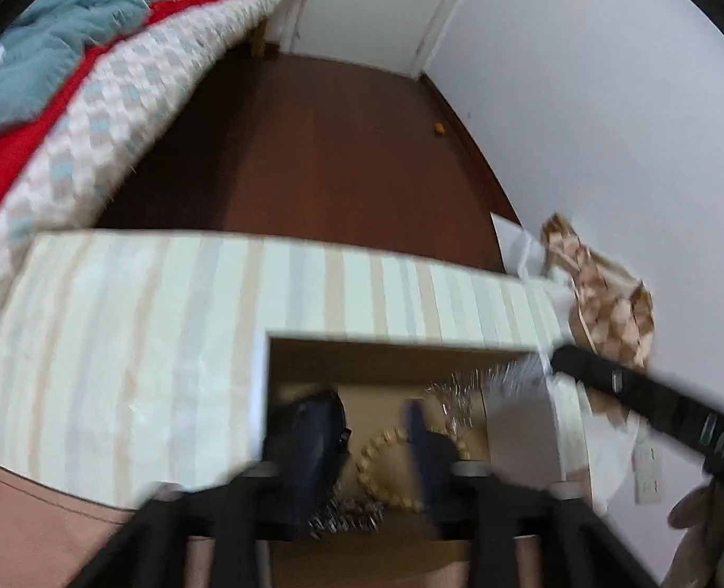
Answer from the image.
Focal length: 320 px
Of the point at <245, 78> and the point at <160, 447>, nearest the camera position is the point at <160, 447>.
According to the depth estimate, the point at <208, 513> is 61 millimetres from the camera.
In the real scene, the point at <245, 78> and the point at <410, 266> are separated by 1594 millimetres, point to point.
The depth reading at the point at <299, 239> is 839 millimetres.
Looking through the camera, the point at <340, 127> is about 1206 millimetres away.
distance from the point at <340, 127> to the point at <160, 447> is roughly 1312 millimetres
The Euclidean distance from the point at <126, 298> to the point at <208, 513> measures 201 millimetres.
